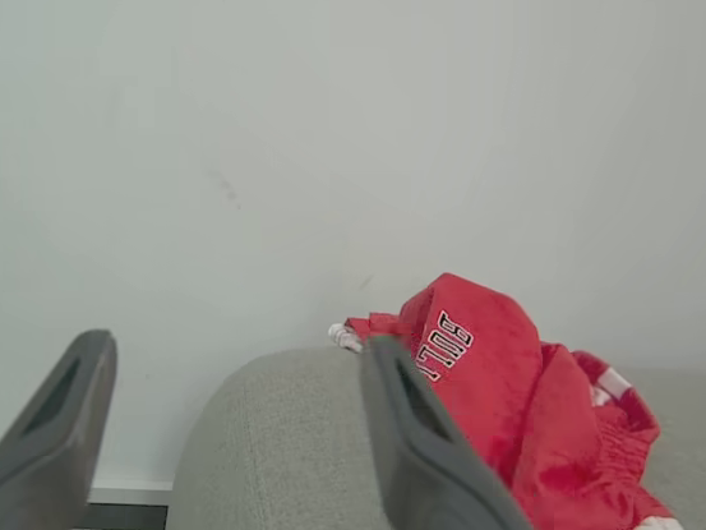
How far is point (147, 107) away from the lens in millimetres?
533

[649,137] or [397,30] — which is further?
[649,137]

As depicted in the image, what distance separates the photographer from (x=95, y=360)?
3.53 inches

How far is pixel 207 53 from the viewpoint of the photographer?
0.531m

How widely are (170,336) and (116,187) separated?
0.164m

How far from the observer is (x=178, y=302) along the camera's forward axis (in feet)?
1.988

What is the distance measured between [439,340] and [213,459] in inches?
6.85

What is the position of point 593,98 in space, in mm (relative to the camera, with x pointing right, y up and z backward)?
(221, 156, -639)

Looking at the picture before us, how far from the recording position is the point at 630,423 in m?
0.398

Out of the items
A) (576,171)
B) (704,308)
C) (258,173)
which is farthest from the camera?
(704,308)

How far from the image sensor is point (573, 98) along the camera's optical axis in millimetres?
633

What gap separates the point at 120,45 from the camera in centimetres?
51.0

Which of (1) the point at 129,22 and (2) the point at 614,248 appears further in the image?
(2) the point at 614,248

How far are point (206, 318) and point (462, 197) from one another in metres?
0.283

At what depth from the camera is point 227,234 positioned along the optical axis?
594 mm

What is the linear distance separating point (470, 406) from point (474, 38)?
1.205ft

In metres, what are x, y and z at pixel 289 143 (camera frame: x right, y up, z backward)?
(-0.061, 0.112, -0.578)

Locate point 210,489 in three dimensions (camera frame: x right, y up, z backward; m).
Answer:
(-0.094, -0.148, -0.390)

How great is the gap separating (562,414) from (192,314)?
0.396m

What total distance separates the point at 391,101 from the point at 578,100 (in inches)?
7.20

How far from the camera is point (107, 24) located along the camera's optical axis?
50.1 cm

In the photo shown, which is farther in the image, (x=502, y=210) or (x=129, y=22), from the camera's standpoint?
(x=502, y=210)

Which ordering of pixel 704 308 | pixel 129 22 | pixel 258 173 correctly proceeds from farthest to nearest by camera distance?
pixel 704 308 > pixel 258 173 > pixel 129 22
